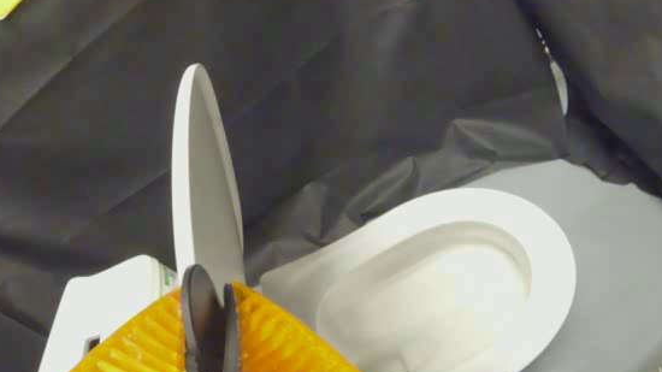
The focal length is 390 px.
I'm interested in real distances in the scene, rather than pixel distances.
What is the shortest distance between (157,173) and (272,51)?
1.578 feet

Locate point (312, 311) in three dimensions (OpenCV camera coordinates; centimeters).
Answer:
(-1.7, 21.7, 56.2)

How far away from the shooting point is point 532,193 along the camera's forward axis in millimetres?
1005

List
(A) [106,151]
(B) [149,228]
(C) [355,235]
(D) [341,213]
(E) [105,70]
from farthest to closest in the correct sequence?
(D) [341,213], (B) [149,228], (A) [106,151], (E) [105,70], (C) [355,235]

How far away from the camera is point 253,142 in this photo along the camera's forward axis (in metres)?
1.037

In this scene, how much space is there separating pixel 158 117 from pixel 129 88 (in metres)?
0.113

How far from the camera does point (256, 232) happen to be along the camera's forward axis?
4.195 ft

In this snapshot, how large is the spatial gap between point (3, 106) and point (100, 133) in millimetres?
266

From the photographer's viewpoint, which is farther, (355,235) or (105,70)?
(105,70)

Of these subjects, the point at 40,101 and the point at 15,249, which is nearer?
the point at 40,101

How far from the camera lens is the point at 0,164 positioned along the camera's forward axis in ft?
2.405

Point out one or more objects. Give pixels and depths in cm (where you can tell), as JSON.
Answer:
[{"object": "white tank", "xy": [101, 310], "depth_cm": 45.6}, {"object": "white toilet seat", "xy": [548, 260]}, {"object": "white toilet lid", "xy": [205, 178]}, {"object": "open bowl", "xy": [433, 299]}]

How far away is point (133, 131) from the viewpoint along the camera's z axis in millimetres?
851

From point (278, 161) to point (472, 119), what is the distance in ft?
2.050

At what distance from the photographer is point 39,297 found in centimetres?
101.3

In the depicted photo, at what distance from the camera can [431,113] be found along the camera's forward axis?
116.2 cm

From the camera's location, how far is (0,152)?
713 millimetres

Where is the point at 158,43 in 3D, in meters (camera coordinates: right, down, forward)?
(-0.372, -0.362, 0.744)
